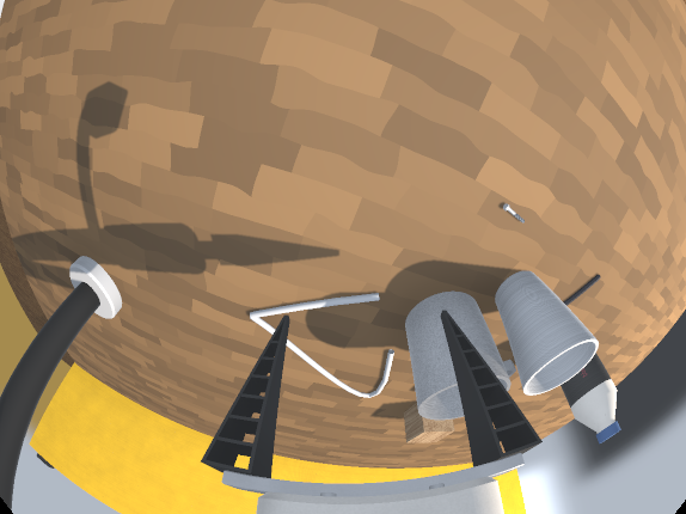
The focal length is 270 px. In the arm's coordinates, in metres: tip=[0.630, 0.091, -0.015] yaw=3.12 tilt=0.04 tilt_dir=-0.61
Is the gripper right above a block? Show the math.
Block: at (424, 427)
Where the gripper would land: (364, 255)
Gap right in the picture ≈ 0.088 m
Gap up in the picture ≈ -0.248 m
Picture right, in the arm's axes = (cos(yaw), sin(yaw)) = (cos(3.12), sin(3.12)) = (-1.000, 0.022)
Picture up, in the arm's axes = (-sin(yaw), cos(yaw)) = (-0.022, -1.000)
Move = gap right × picture right + gap up × picture up = 0.088 × (-1.000, 0.022) + (-0.248) × (-0.022, -1.000) = (-0.083, 0.250) m
New position = tip + move = (0.630, 0.091) + (-0.083, 0.250) = (0.547, 0.341) m
Length of the move = √((-0.083)² + 0.250²) = 0.263 m
Lined up (within 0.02 m)? 0.263 ≥ 0.02, so no
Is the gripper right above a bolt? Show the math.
Bolt: at (510, 210)
Where the gripper would land: (364, 255)
Gap right in the picture ≈ 0.110 m
Gap up in the picture ≈ 0.041 m
Picture right, in the arm's axes = (cos(yaw), sin(yaw)) = (cos(3.12), sin(3.12)) = (-1.000, 0.022)
Picture up, in the arm's axes = (-sin(yaw), cos(yaw)) = (-0.022, -1.000)
Move = gap right × picture right + gap up × picture up = 0.110 × (-1.000, 0.022) + 0.041 × (-0.022, -1.000) = (-0.111, -0.039) m
New position = tip + move = (0.630, 0.091) + (-0.111, -0.039) = (0.519, 0.052) m
Length of the move = √((-0.111)² + (-0.039)²) = 0.118 m
Lined up (within 0.02 m)? 0.118 ≥ 0.02, so no
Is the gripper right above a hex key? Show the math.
Hex key: at (582, 289)
Where the gripper would land: (364, 255)
Gap right in the picture ≈ 0.251 m
Gap up in the picture ≈ -0.048 m
Picture right, in the arm's axes = (cos(yaw), sin(yaw)) = (cos(3.12), sin(3.12)) = (-1.000, 0.022)
Picture up, in the arm's axes = (-sin(yaw), cos(yaw)) = (-0.022, -1.000)
Move = gap right × picture right + gap up × picture up = 0.251 × (-1.000, 0.022) + (-0.048) × (-0.022, -1.000) = (-0.250, 0.054) m
New position = tip + move = (0.630, 0.091) + (-0.250, 0.054) = (0.380, 0.145) m
Length of the move = √((-0.250)² + 0.054²) = 0.256 m
Lined up (within 0.02 m)? 0.256 ≥ 0.02, so no
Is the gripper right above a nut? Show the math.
Nut: at (509, 367)
Where the gripper would land: (364, 255)
Gap right in the picture ≈ 0.191 m
Gap up in the picture ≈ -0.165 m
Picture right, in the arm's axes = (cos(yaw), sin(yaw)) = (cos(3.12), sin(3.12)) = (-1.000, 0.022)
Picture up, in the arm's axes = (-sin(yaw), cos(yaw)) = (-0.022, -1.000)
Move = gap right × picture right + gap up × picture up = 0.191 × (-1.000, 0.022) + (-0.165) × (-0.022, -1.000) = (-0.187, 0.169) m
New position = tip + move = (0.630, 0.091) + (-0.187, 0.169) = (0.443, 0.260) m
Length of the move = √((-0.187)² + 0.169²) = 0.252 m
Lined up (within 0.02 m)? 0.252 ≥ 0.02, so no
